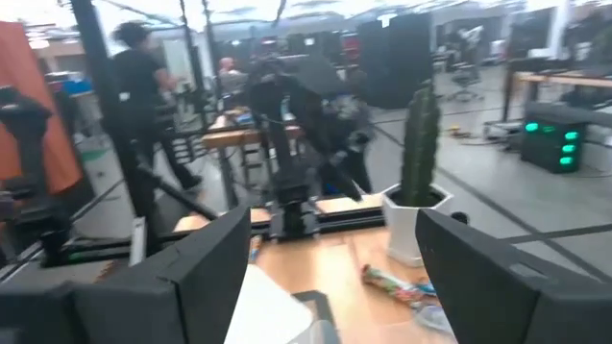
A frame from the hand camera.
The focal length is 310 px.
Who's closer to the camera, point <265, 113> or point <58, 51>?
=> Point <265, 113>
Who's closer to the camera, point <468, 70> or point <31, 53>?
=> Point <31, 53>
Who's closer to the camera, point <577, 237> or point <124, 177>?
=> Point <124, 177>
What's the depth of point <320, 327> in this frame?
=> 0.54 m
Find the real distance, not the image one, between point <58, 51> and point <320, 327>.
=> 4.45 m
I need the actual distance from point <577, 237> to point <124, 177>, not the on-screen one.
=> 2.58 m
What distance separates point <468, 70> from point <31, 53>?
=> 5.34 m
